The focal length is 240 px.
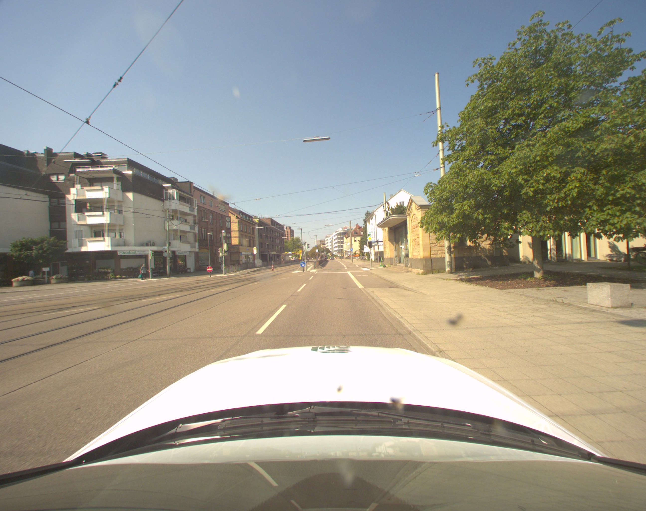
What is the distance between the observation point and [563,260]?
16563mm

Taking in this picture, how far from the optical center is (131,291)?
15.2 metres

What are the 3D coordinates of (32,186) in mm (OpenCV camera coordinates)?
(-32841, -7417, 26856)

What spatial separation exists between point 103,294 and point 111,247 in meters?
16.4

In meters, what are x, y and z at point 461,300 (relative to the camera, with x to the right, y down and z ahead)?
(4.12, 1.40, 7.43)

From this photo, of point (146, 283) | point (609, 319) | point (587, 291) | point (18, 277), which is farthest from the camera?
point (18, 277)

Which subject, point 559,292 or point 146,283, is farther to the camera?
point 146,283

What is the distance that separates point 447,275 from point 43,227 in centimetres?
4228

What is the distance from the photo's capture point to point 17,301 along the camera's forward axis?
12.8m

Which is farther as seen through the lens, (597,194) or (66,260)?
(66,260)

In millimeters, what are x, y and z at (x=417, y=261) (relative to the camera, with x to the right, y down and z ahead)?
(6270, 500, 16812)

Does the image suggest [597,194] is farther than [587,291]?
Yes

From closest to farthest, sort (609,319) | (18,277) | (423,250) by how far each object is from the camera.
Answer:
(609,319)
(423,250)
(18,277)

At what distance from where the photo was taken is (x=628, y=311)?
5.12 metres

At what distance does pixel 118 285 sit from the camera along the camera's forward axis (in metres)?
21.5

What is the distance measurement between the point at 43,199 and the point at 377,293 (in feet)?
132

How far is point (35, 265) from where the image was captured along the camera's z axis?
26970 millimetres

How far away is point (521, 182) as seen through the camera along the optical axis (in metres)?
7.31

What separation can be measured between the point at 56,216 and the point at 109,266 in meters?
8.65

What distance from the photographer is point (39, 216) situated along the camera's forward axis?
27.5m

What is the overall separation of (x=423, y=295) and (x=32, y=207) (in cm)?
4101

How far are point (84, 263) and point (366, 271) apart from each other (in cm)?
3260

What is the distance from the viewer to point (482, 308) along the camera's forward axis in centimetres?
624
